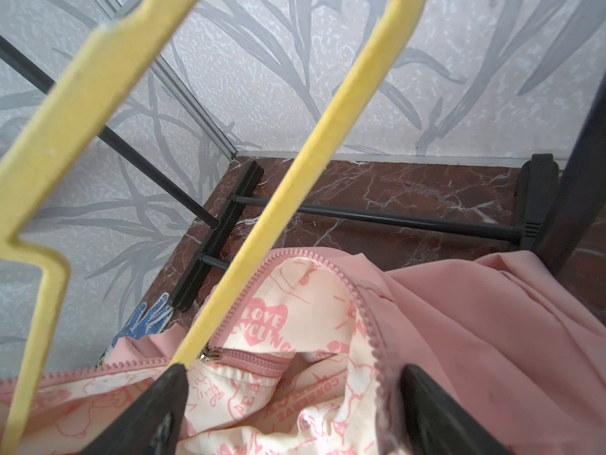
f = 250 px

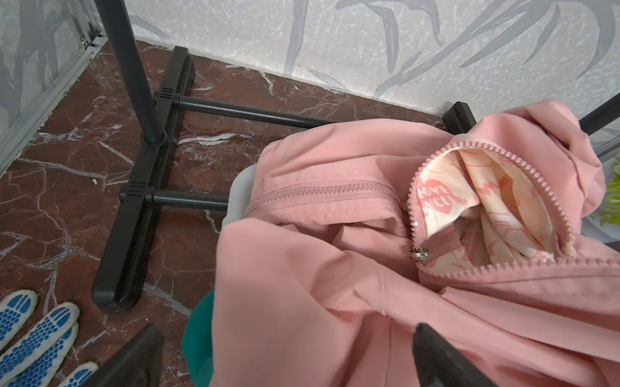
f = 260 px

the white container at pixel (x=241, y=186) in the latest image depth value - 24 centimetres.
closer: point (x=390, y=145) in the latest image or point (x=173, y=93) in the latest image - Point (x=390, y=145) in the latest image.
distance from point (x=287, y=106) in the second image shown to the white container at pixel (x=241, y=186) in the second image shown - 28 centimetres.
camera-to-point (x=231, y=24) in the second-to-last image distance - 47 centimetres.
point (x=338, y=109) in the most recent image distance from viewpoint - 51 centimetres.
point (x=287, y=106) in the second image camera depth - 48 centimetres.
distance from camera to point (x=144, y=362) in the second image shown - 8 centimetres.
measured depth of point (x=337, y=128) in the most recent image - 24 centimetres.
